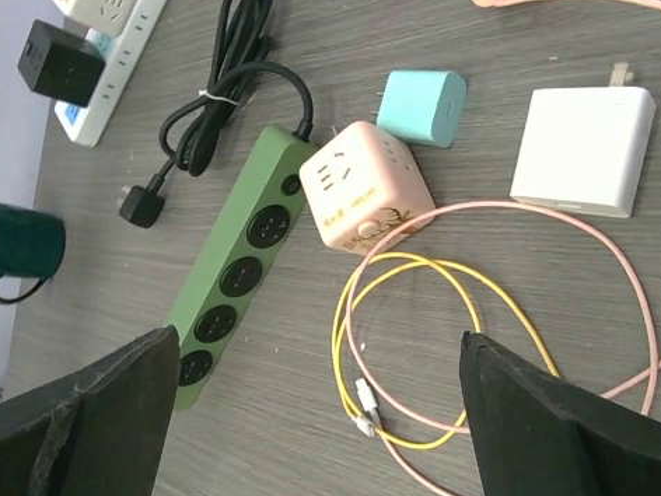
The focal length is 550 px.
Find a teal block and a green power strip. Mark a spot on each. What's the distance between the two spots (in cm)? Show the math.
Teal block: pixel (423, 107), depth ≈ 32.2 cm
Green power strip: pixel (240, 254), depth ≈ 40.0 cm
Offset in the image plane ≈ 14.6 cm
Depth offset = 40.0 − 32.2 = 7.8 cm
Straight-line distance = √(offset in the image plane² + depth offset²) = √(14.6² + 7.8²) = 16.6 cm
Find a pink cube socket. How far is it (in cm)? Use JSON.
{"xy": [367, 184], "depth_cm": 30.4}
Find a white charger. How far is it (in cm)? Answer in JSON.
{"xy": [583, 152], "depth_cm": 25.8}
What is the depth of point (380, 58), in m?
0.383
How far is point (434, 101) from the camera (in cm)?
31.7
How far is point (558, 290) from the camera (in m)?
0.287
